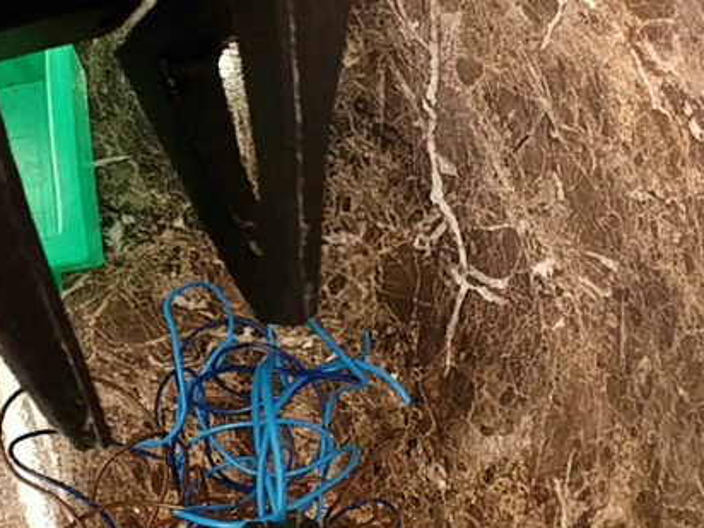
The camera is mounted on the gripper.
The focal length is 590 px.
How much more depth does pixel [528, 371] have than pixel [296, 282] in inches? 7.4 inches
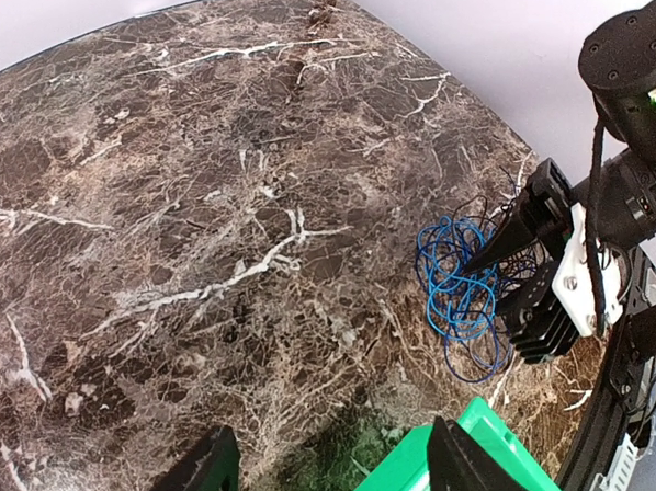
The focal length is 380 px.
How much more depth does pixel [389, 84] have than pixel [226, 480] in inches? 15.0 inches
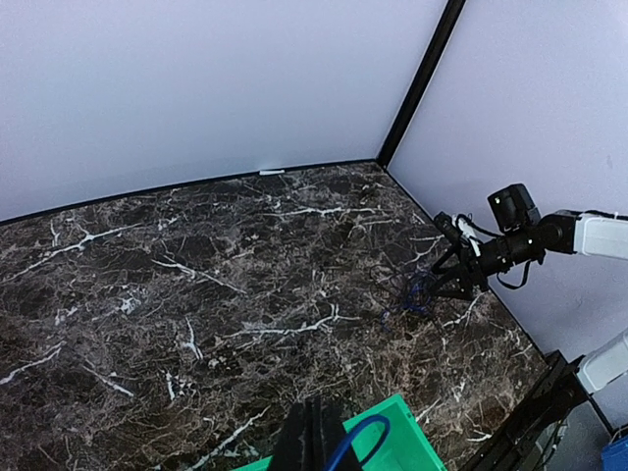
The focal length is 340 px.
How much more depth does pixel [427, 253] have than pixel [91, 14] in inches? 14.4 inches
